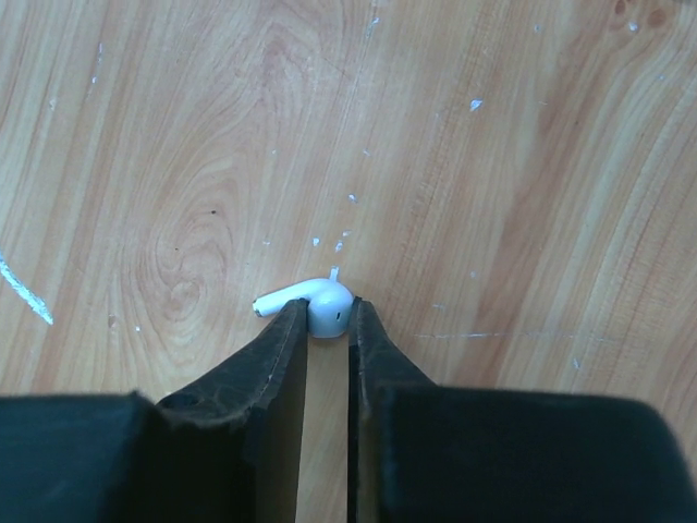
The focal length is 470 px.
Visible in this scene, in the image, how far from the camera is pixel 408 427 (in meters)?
0.033

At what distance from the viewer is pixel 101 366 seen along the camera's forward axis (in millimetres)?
158

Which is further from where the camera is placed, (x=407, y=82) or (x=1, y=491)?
(x=407, y=82)

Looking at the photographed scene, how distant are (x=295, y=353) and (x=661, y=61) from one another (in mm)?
138

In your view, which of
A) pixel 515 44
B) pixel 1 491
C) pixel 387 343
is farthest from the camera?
pixel 515 44

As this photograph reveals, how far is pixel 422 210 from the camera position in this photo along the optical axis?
0.487 ft

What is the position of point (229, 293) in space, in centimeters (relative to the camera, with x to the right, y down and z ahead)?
(-3.9, 1.1, 15.3)

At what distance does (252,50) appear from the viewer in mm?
145

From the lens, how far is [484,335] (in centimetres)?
15.2

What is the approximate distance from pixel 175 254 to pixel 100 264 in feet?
0.086

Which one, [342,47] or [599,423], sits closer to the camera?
[599,423]

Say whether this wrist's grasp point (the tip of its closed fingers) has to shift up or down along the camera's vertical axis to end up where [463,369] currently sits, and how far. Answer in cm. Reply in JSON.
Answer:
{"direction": "down", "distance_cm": 1.8}

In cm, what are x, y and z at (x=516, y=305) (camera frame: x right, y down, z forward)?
(5.4, 1.4, 15.1)

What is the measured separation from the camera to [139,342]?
0.513 feet

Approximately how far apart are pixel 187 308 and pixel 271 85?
3.04 inches

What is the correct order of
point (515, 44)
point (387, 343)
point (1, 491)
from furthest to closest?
point (515, 44) → point (387, 343) → point (1, 491)

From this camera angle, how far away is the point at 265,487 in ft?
0.230

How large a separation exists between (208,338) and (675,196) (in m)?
0.155

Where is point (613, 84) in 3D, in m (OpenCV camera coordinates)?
(0.081, -0.054, 0.142)

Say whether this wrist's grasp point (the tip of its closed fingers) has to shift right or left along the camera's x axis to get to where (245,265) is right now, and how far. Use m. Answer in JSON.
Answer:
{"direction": "left", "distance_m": 0.025}

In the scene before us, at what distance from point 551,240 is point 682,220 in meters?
0.040

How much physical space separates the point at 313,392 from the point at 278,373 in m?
0.071

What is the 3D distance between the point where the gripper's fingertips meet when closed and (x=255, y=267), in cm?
2.7

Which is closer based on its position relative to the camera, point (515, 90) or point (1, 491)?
point (1, 491)

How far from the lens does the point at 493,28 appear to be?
14.2cm

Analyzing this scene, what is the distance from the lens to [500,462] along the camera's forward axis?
3.1 cm

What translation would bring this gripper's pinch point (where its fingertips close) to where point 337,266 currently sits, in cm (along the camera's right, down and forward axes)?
(0.5, -1.6, 0.2)
